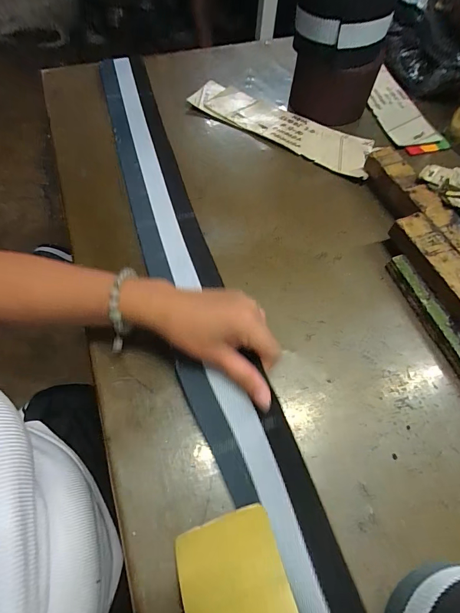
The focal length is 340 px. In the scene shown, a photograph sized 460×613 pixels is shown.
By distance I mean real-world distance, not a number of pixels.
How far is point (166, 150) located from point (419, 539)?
566 millimetres

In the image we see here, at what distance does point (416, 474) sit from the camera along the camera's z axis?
304mm

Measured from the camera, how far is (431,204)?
1.353 feet

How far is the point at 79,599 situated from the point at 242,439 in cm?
17.5

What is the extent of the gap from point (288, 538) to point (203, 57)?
2.544 ft

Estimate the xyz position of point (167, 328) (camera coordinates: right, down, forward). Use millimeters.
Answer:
(-53, 19, 292)

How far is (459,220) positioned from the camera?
39.3cm

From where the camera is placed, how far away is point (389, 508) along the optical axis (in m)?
0.29

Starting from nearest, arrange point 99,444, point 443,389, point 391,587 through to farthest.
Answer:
point 391,587 → point 443,389 → point 99,444

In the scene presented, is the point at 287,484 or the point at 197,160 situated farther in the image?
the point at 197,160

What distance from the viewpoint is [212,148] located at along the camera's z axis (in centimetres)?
54.1

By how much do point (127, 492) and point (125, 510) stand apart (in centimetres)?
1.3

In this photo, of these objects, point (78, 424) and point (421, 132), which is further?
point (421, 132)

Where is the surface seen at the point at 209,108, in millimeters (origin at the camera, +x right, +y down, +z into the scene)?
(-32, -316, 550)

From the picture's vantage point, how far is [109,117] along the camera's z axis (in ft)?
1.82

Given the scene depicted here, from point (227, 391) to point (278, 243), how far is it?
0.21 meters

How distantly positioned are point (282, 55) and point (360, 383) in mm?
605

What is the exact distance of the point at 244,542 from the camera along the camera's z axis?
257 mm

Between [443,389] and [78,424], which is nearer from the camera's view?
[443,389]

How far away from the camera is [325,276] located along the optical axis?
16.03 inches

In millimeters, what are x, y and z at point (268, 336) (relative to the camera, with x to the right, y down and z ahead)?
(32, 25, 285)

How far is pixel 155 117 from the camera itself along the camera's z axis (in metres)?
0.56

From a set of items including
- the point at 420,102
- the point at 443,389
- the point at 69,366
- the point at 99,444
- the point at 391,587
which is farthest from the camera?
the point at 420,102
